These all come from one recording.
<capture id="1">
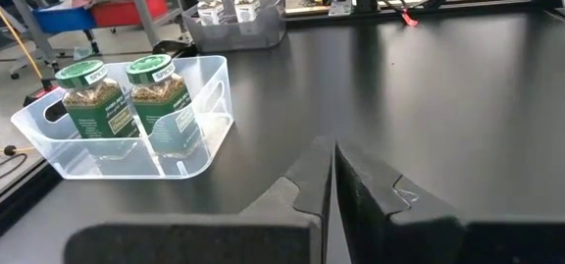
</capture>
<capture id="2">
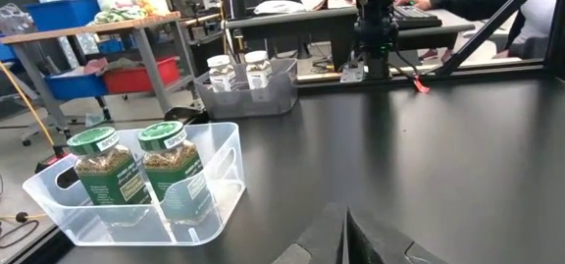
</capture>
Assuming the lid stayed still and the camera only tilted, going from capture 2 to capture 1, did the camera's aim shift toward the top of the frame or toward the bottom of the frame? Toward the bottom of the frame
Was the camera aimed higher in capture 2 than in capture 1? Yes
